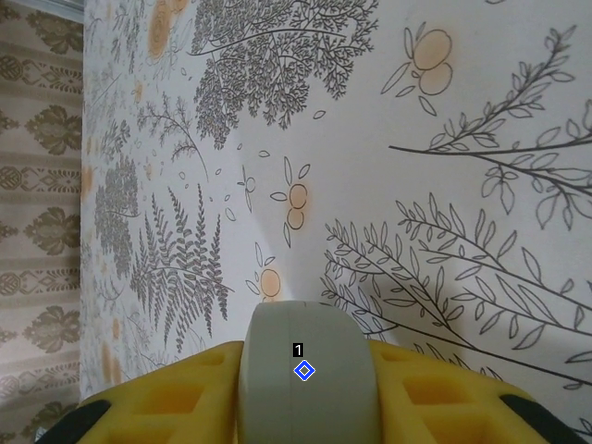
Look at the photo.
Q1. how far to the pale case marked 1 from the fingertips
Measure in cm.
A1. 2.1

